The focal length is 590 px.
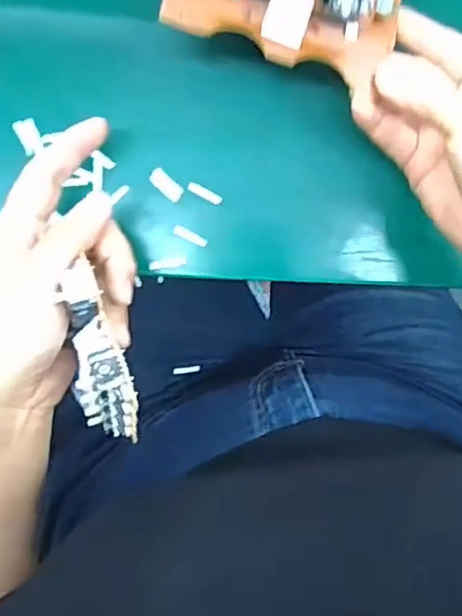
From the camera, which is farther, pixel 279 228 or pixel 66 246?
pixel 279 228

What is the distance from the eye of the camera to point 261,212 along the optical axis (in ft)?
1.267

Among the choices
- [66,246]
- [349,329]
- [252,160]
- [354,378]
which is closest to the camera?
[66,246]

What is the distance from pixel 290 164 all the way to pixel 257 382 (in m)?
0.163

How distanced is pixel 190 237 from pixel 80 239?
0.082 meters

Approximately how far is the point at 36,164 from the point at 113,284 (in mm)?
77

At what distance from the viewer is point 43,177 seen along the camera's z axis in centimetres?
31.6

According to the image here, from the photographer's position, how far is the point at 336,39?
0.984 ft

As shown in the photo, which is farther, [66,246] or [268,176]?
[268,176]

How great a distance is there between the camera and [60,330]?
0.953ft

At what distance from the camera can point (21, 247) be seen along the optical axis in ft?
0.971

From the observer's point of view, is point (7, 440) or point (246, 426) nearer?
point (7, 440)

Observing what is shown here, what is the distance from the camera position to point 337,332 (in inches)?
20.60

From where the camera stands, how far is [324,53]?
0.981 feet

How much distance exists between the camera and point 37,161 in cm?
31.8

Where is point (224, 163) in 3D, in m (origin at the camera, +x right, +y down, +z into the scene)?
(-0.003, -0.092, 0.372)

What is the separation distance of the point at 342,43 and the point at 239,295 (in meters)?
0.295

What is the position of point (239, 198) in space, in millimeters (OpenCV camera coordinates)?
(7, -72, 379)

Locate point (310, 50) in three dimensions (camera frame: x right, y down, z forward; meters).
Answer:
(0.042, -0.134, 0.298)

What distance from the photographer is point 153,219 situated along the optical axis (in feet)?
1.221

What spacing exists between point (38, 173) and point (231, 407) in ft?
0.691

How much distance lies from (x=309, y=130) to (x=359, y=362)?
0.644ft

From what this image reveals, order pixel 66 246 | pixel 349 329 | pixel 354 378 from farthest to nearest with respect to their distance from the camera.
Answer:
1. pixel 349 329
2. pixel 354 378
3. pixel 66 246
